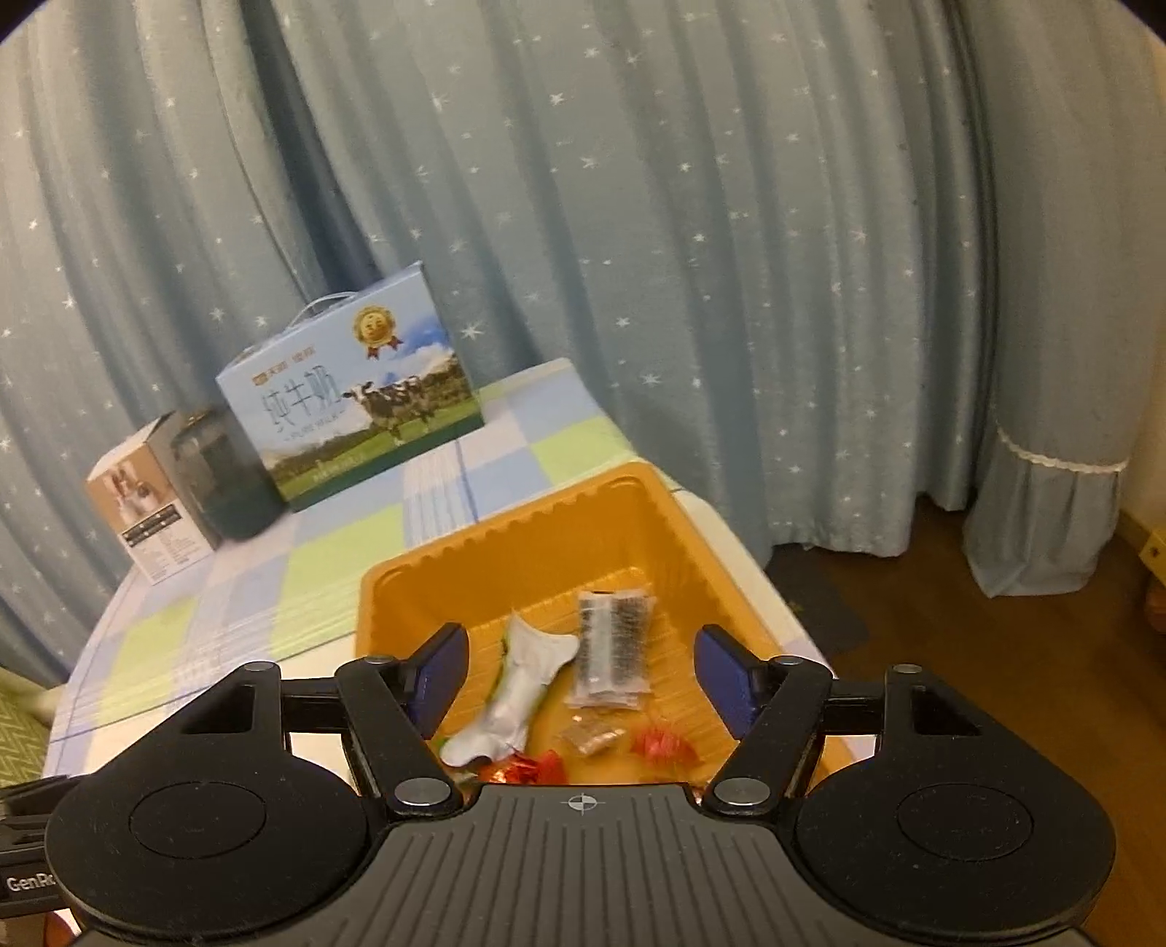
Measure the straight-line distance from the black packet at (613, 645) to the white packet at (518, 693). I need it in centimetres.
roughly 6.2 cm

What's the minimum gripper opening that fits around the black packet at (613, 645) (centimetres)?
It measures about 3.9 cm.

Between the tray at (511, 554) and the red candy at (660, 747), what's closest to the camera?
The nearer one is the red candy.

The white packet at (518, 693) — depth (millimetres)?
Looks like 304 mm.

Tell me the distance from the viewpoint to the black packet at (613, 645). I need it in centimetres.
Its depth is about 31.1 cm.

